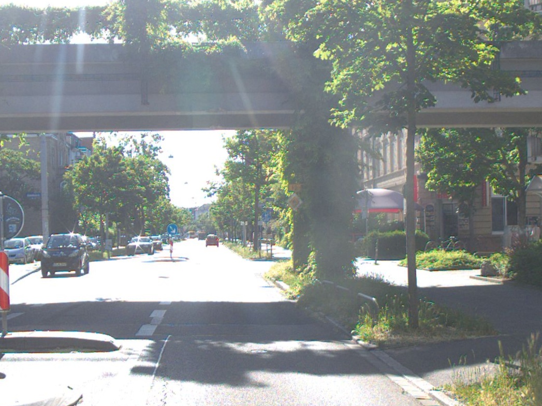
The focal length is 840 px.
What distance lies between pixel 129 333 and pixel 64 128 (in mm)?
14146

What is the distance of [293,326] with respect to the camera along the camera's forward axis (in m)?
14.0

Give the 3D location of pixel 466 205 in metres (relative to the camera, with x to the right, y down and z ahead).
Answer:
(10.50, 0.11, 45.41)

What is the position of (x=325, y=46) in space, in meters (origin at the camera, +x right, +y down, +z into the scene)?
(0.84, -2.31, 13.07)

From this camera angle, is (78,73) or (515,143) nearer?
(78,73)

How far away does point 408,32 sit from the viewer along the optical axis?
37.4ft

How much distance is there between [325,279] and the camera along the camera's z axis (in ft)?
65.3

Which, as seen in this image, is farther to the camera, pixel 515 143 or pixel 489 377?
pixel 515 143

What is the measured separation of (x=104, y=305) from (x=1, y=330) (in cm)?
483

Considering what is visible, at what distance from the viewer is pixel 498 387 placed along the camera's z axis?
7315mm

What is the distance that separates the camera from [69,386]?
7734 mm

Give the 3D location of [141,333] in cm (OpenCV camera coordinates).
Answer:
(-203, 195, 1293)

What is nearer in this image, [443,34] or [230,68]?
[443,34]

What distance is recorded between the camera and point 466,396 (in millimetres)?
7298

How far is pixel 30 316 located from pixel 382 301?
22.0 feet

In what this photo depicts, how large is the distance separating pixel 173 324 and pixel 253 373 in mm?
5474

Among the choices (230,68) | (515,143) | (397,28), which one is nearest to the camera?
(397,28)

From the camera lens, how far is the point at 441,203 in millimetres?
51218

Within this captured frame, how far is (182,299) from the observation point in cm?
2004

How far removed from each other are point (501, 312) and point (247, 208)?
5194 cm

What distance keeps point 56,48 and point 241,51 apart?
15.9 ft

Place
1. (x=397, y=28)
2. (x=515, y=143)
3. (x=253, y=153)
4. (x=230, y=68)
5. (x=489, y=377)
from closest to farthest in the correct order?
(x=489, y=377) → (x=397, y=28) → (x=230, y=68) → (x=515, y=143) → (x=253, y=153)

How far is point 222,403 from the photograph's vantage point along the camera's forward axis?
752cm
